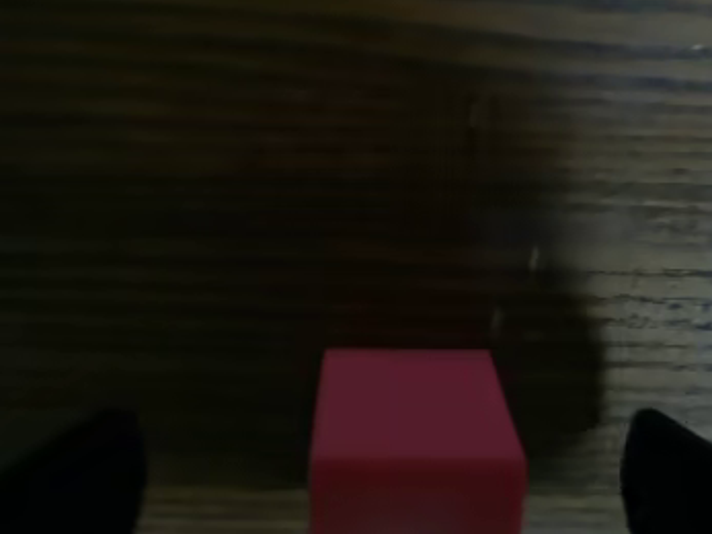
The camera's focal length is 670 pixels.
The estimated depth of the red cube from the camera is 7.9 cm.
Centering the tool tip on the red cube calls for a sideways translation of 0.6 cm right.
